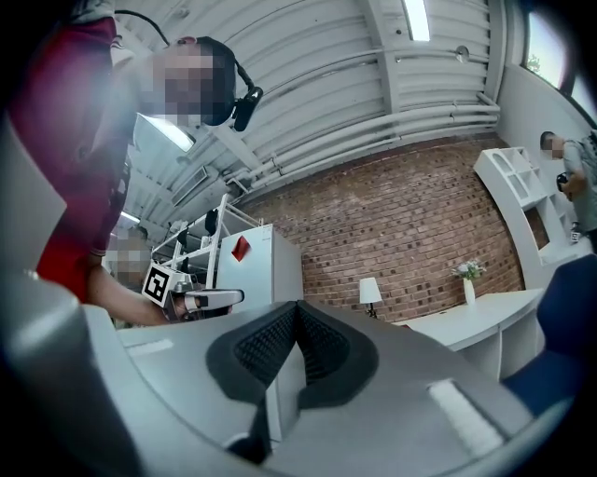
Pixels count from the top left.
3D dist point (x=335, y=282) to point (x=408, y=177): 128.8 centimeters
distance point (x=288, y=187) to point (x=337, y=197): 72.7 centimeters
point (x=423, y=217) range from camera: 100.7 centimeters
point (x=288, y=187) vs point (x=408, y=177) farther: Point (x=288, y=187)
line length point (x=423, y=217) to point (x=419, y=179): 43.9 centimeters
